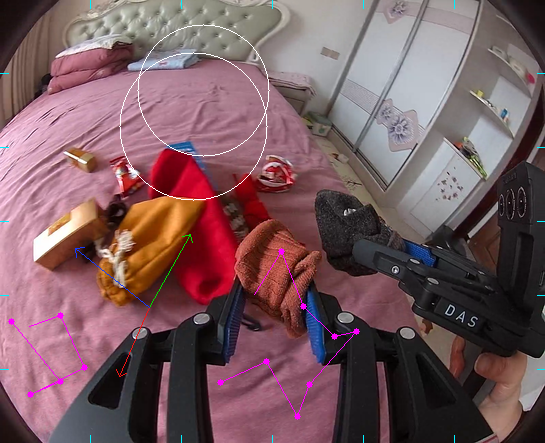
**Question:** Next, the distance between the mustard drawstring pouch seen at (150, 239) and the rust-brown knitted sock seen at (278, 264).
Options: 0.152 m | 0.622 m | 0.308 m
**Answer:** 0.152 m

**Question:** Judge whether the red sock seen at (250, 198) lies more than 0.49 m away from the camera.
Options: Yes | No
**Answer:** No

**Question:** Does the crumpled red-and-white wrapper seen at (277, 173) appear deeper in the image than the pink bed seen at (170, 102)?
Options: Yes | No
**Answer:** No

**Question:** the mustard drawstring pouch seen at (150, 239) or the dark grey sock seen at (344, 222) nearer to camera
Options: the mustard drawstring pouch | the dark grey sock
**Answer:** the dark grey sock

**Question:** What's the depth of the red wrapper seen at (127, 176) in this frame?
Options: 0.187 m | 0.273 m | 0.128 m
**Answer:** 0.273 m

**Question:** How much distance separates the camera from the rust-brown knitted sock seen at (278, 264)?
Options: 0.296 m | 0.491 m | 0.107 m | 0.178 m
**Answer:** 0.107 m

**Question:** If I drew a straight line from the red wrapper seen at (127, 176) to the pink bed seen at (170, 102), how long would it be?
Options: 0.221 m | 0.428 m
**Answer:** 0.428 m

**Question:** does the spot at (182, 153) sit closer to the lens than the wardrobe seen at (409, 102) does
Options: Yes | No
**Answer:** Yes

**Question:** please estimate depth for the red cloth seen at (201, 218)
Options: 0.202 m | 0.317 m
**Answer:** 0.202 m

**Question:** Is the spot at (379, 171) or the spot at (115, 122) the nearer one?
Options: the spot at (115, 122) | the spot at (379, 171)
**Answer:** the spot at (115, 122)

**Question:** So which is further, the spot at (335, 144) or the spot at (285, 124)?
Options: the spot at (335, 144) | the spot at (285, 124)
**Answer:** the spot at (335, 144)

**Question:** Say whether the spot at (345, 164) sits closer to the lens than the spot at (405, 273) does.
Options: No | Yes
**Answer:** No

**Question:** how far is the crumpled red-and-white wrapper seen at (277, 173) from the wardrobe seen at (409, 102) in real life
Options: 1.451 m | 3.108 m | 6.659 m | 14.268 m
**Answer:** 1.451 m

